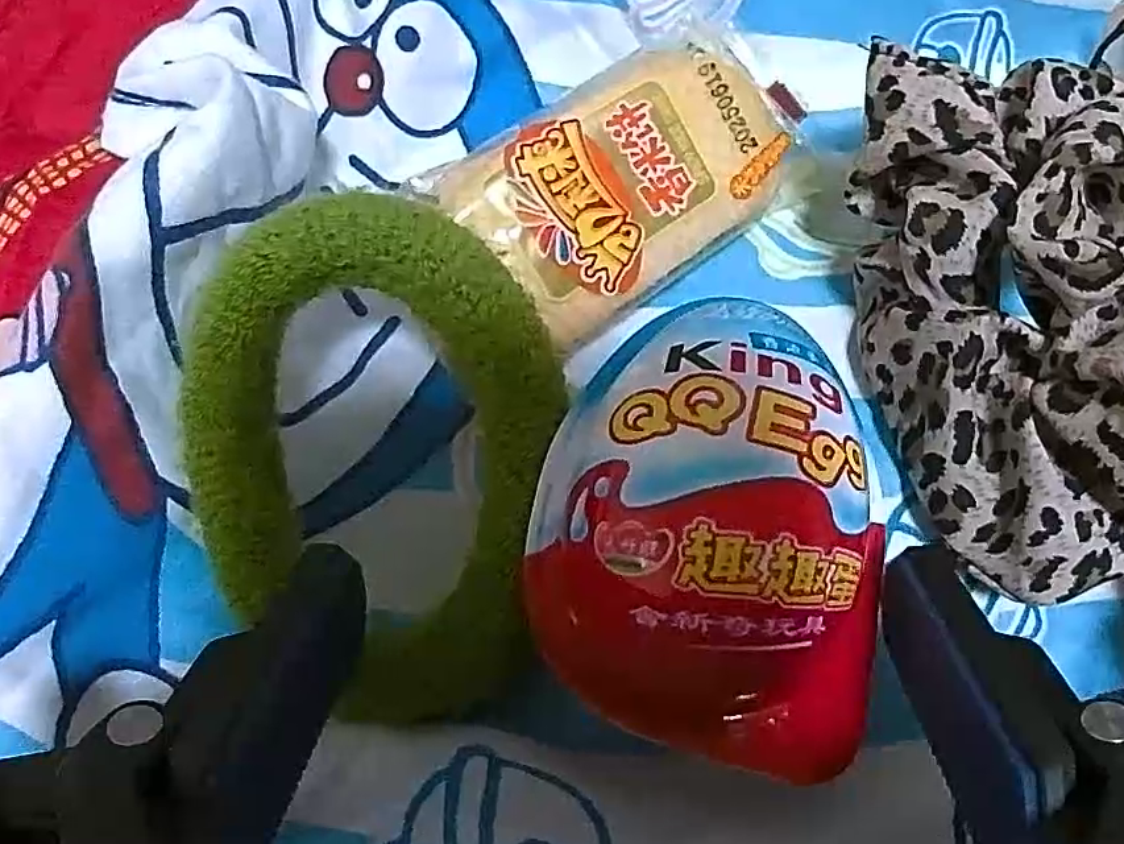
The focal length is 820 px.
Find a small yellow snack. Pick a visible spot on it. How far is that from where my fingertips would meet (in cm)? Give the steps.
Where the fingertips would meet: at (629, 551), depth ≈ 13.1 cm
Small yellow snack: at (654, 158), depth ≈ 15.4 cm
Forward = object depth − fingertip depth = 15.4 − 13.1 = 2.3 cm
Right of the fingertips ≈ 0.5 cm
Down from the fingertips ≈ -6.9 cm
Straight-line distance = √(forward² + right² + down²) = √(2.3² + 0.5² + (-6.9)²) = 7.3 cm
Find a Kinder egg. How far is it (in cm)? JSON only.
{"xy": [705, 551], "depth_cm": 9.7}
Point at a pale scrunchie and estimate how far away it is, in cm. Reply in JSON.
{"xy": [1035, 438], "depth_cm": 12.3}
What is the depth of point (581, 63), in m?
0.203
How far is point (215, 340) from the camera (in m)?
0.121
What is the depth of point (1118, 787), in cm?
5.8
